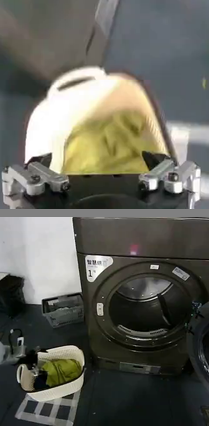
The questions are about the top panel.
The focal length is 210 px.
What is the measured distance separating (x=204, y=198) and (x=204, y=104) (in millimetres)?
210

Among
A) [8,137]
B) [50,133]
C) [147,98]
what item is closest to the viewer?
[147,98]

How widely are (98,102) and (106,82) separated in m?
0.091

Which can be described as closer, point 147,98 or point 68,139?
point 147,98

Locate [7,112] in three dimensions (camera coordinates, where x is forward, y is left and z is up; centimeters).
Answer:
(73.5, 35.1, -3.1)

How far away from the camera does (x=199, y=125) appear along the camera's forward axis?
1.652 feet

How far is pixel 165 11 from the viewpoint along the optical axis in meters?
0.654

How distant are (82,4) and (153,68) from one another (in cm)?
26.1

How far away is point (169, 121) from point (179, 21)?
301 millimetres

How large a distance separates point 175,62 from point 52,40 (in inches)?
13.03

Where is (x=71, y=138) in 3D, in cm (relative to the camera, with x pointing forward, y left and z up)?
(52.2, 8.4, -8.5)

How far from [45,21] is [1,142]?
0.460 m

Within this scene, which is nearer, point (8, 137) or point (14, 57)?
point (14, 57)

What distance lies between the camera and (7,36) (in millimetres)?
381

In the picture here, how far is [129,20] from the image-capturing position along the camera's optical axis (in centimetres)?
69.3

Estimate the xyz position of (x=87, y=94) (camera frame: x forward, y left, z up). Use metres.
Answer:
(0.463, 0.038, 0.022)

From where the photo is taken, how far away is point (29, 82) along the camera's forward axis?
0.749 m

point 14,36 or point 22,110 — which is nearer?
point 14,36

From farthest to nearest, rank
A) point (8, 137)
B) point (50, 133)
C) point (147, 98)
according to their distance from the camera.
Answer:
point (8, 137), point (50, 133), point (147, 98)

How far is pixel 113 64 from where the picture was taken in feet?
2.154

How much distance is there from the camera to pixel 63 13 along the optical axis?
0.495 meters

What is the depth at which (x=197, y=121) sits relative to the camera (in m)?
0.509

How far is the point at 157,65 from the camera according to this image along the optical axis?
23.65 inches
